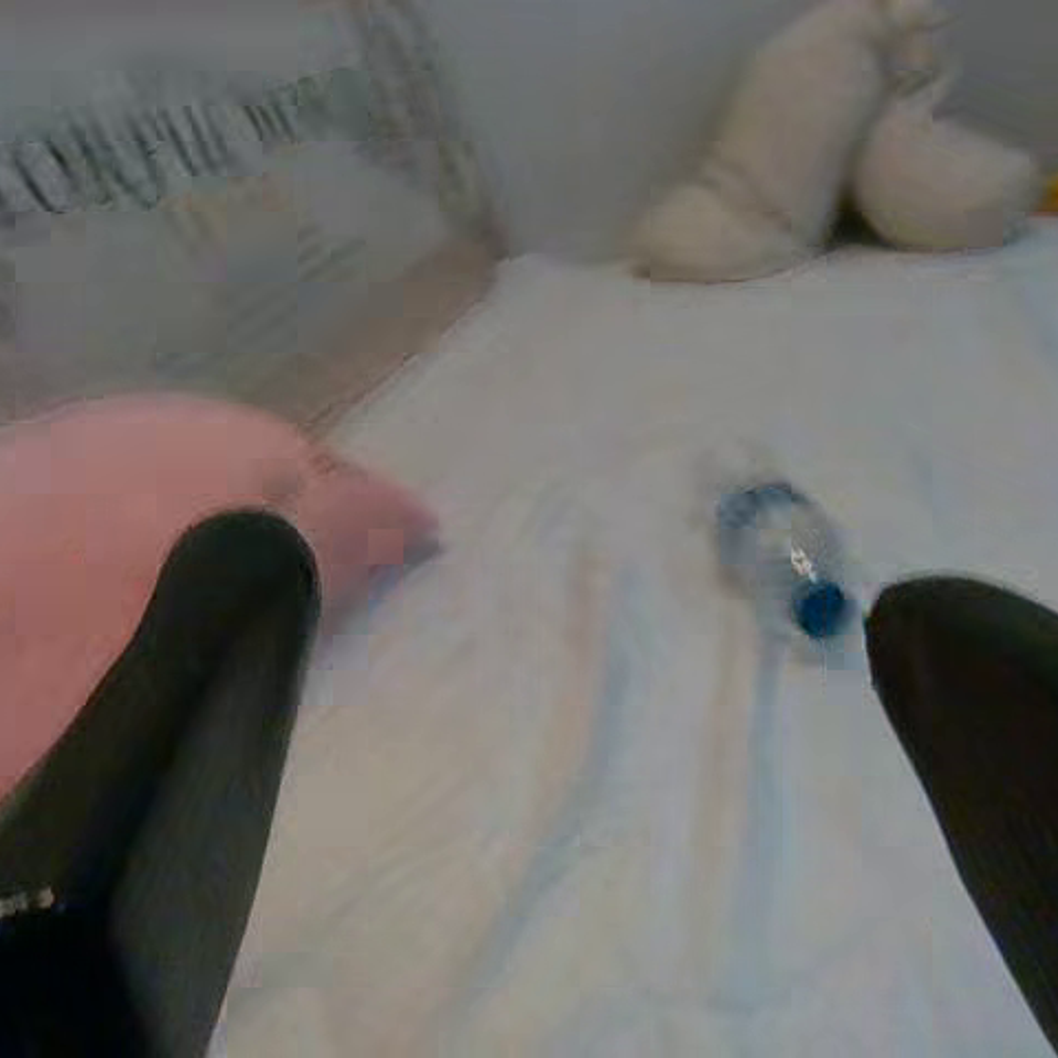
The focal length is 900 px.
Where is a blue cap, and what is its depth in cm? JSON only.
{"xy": [821, 607], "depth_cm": 44.5}
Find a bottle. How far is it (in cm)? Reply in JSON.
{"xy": [776, 541], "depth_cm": 48.0}
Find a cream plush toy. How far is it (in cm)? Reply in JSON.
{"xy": [840, 93], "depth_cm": 102.9}
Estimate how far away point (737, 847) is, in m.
0.37
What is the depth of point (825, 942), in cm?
33.1
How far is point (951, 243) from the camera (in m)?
1.03
